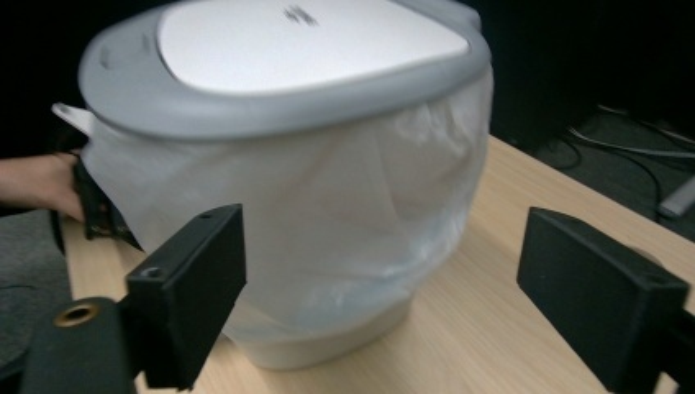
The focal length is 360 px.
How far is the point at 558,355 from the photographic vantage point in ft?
1.015

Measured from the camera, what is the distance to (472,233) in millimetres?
413

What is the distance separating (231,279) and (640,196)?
1.804 metres

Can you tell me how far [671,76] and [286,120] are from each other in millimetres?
2204

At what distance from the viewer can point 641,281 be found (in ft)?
0.209

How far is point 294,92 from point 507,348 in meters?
0.296

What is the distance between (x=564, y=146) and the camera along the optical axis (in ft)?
5.508

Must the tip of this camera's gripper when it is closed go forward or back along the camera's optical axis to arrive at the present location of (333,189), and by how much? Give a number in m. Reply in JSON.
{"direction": "forward", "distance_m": 0.045}

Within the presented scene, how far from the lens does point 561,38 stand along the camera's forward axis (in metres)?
1.309

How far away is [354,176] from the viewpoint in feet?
0.510

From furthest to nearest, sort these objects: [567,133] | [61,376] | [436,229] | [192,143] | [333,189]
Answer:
[567,133], [436,229], [333,189], [192,143], [61,376]

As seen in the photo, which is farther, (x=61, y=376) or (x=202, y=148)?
(x=202, y=148)

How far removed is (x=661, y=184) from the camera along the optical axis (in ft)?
4.828

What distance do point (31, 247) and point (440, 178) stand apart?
159.9 centimetres

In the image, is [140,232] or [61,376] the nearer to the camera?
[61,376]

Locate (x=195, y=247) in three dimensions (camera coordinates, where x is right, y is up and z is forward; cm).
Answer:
(-3.1, -1.0, 7.4)

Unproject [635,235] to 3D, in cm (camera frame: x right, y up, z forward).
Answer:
(33.6, -4.4, 41.0)

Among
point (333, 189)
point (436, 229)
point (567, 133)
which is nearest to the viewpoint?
point (333, 189)

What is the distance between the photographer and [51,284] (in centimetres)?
114.3

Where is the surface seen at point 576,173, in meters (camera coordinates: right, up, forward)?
(0.996, 0.107, 1.529)

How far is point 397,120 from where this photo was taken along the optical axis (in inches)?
5.80

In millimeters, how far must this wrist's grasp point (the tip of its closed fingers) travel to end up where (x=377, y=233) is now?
73

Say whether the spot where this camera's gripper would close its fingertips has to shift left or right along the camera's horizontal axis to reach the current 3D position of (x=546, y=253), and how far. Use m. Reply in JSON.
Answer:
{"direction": "right", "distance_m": 0.041}

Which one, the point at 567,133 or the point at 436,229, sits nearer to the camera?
the point at 436,229

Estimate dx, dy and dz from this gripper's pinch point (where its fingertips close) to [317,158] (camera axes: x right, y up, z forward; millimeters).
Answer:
(-21, 24, 33)

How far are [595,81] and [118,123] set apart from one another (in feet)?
6.480

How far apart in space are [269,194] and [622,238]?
1.436ft
